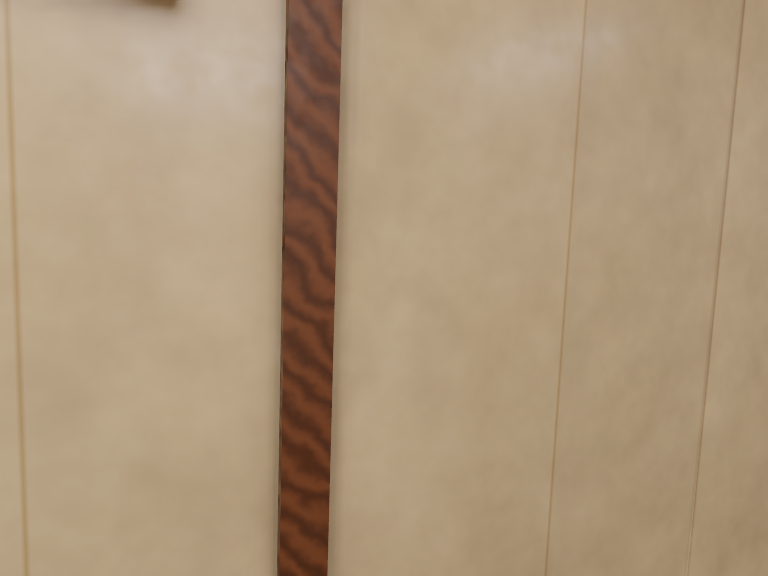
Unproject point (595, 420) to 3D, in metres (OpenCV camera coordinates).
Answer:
(0.404, 0.253, 0.873)

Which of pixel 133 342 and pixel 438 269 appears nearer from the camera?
pixel 133 342

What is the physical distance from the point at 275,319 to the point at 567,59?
0.64m

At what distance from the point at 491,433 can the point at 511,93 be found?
56.8 centimetres

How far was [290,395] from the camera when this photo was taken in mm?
630

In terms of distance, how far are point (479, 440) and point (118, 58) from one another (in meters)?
0.75

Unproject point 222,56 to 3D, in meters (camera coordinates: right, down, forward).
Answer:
(-0.206, -0.295, 0.582)

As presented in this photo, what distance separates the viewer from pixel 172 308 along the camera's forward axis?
589 mm

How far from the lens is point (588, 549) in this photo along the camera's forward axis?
0.90m

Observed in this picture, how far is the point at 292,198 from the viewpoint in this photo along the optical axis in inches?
23.85

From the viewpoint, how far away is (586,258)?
0.83m

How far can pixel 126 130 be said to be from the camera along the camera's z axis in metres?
0.55

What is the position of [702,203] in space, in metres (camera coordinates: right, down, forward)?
(0.642, -0.170, 0.922)

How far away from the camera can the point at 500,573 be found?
0.82 metres

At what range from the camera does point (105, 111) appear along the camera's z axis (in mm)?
543

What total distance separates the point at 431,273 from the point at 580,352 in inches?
13.56

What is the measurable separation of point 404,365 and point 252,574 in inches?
14.61

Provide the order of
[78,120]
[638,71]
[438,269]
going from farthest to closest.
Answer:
[638,71]
[438,269]
[78,120]

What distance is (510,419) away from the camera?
31.50 inches

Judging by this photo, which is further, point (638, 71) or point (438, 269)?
point (638, 71)

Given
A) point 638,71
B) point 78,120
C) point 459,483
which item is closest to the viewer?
point 78,120

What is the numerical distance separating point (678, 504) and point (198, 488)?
97.5 cm

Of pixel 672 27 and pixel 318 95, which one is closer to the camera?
pixel 318 95
